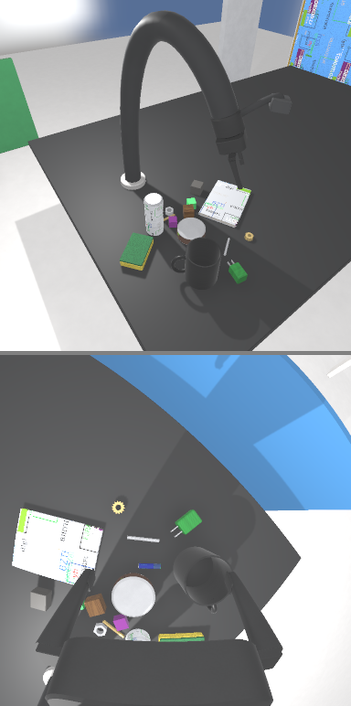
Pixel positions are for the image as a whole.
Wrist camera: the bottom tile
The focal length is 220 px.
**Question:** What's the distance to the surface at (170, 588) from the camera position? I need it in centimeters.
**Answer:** I'd estimate 45 cm.

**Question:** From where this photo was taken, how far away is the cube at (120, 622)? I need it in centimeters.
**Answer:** Roughly 41 cm.

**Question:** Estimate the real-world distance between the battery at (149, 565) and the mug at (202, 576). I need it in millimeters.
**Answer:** Somewhere around 115 mm.

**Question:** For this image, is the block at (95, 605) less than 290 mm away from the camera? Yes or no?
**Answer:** No

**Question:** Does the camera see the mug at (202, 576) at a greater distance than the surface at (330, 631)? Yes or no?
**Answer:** No

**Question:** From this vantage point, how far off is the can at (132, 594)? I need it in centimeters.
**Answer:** Estimated at 40 cm.

